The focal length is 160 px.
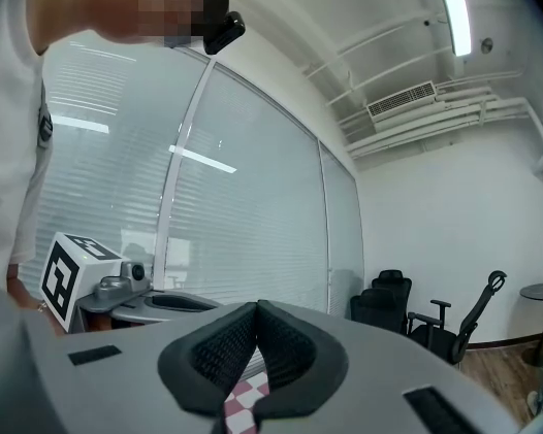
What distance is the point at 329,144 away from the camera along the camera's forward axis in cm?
149.1

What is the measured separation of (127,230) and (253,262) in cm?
48.5

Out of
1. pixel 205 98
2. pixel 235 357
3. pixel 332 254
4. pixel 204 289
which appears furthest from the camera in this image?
pixel 332 254

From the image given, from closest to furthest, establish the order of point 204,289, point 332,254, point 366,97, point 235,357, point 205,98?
1. point 235,357
2. point 204,289
3. point 205,98
4. point 332,254
5. point 366,97

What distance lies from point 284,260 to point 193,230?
47.7 centimetres

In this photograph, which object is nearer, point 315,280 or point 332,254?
point 315,280

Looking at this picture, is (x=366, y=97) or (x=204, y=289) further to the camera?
(x=366, y=97)

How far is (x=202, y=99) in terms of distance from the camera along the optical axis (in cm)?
59.5

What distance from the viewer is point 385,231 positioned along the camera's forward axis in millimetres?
1829

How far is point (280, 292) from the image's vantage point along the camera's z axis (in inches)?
28.81

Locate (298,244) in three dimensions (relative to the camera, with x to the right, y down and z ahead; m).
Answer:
(0.159, 0.160, 0.891)

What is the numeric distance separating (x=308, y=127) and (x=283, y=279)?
121.5 cm

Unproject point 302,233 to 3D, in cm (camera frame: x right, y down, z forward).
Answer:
(19.0, 9.9, 93.4)

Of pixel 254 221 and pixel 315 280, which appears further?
pixel 315 280

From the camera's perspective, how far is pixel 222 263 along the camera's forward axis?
1.818 ft

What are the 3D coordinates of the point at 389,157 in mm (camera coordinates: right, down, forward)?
(1788, -906, 2001)

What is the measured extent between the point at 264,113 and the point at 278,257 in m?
0.860

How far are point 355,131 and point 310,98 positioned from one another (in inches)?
38.53

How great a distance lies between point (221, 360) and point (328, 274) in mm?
1174

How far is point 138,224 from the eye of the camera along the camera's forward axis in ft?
1.279

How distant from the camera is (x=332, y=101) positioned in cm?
172.3

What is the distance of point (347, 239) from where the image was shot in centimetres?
142.2

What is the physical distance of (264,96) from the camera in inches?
36.28
